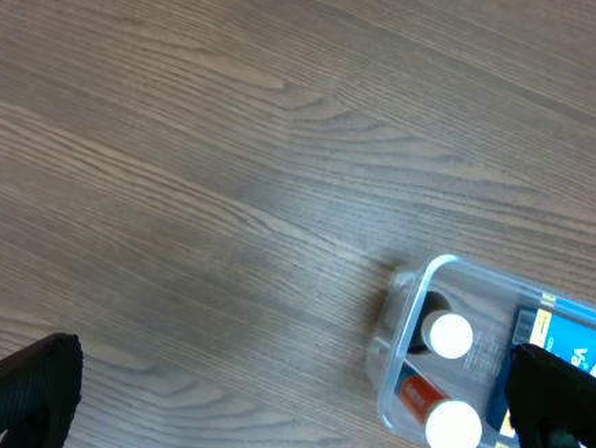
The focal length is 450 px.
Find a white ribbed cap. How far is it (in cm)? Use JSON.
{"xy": [453, 426], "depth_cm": 26.9}
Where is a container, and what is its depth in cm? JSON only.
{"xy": [490, 297], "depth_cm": 42.0}
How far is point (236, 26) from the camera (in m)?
0.426
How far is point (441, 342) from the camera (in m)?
0.297
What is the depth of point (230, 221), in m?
0.407
